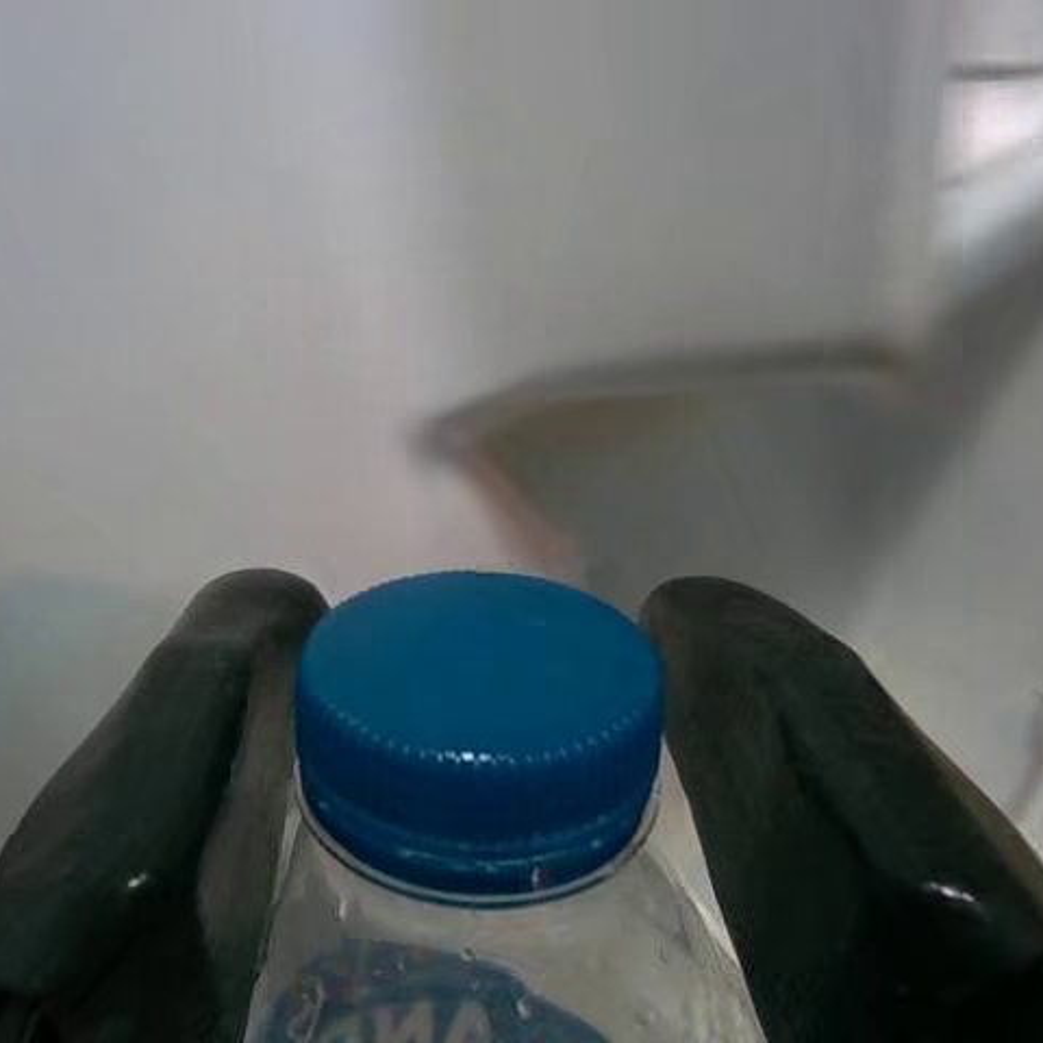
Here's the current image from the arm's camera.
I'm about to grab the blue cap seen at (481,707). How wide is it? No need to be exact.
Side to side, the width of the blue cap seen at (481,707) is about 29 mm.
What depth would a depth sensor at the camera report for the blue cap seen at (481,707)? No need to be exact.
Relative to the camera, the blue cap seen at (481,707) sits at a depth of 69 mm.
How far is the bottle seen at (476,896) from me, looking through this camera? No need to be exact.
The z-distance from the camera to the bottle seen at (476,896) is 68 mm.
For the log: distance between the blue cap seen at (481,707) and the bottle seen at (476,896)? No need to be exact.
The estimated distance from the bottle seen at (476,896) to the blue cap seen at (481,707) is 15 mm.
